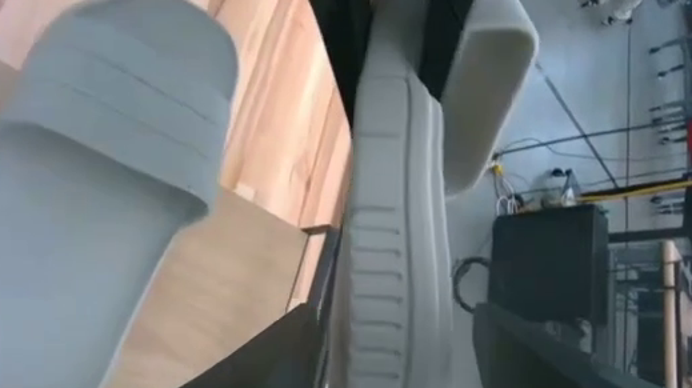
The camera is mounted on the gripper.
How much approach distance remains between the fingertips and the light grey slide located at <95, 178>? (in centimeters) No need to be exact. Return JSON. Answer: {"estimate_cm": 11}
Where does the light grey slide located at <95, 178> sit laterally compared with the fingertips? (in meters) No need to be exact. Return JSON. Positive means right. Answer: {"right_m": -0.14}
